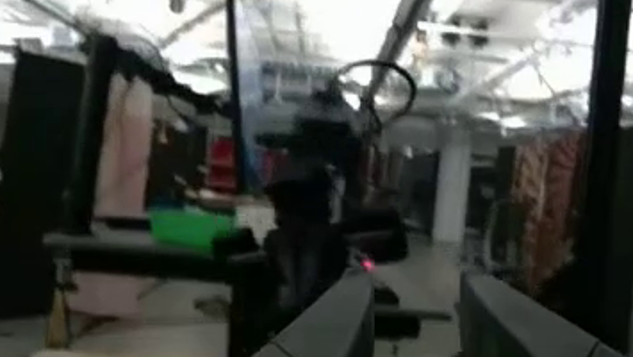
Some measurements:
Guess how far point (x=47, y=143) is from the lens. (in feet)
12.1 ft
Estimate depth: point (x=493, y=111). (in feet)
15.7 ft
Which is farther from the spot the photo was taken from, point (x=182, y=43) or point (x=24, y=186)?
point (x=182, y=43)
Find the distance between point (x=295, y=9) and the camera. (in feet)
14.5 ft
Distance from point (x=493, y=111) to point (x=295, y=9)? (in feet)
6.0 ft
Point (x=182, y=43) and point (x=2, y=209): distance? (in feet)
6.2 ft
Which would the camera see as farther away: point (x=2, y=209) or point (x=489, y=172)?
point (x=489, y=172)
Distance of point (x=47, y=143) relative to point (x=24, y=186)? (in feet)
1.0 ft
